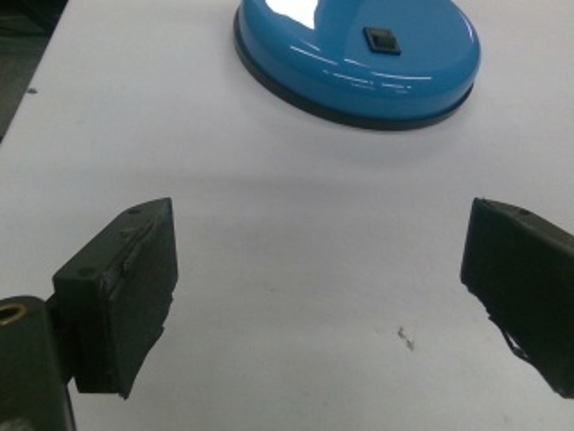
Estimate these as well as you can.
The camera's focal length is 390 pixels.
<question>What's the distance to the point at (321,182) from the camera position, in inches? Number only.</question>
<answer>6.7</answer>
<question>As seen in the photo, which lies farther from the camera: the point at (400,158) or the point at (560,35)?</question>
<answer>point at (560,35)</answer>
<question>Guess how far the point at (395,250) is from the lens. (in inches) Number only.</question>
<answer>6.1</answer>
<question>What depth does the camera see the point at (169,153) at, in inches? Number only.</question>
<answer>6.5</answer>
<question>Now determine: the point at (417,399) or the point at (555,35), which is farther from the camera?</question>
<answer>point at (555,35)</answer>
